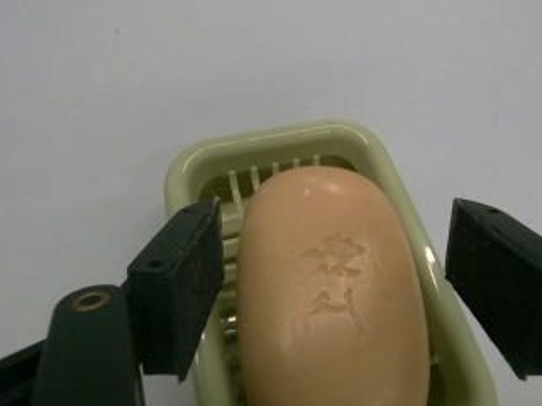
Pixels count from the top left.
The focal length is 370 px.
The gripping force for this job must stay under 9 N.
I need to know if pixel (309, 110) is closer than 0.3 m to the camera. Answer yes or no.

yes

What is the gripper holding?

Nothing

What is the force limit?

The gripping force must stay under 9 N.

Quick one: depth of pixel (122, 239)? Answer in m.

About 0.154 m.

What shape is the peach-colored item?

It is a rounded oblong.

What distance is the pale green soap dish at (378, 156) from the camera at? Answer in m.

The pale green soap dish at (378, 156) sits about 0.140 m away.

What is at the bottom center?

A bar of soap

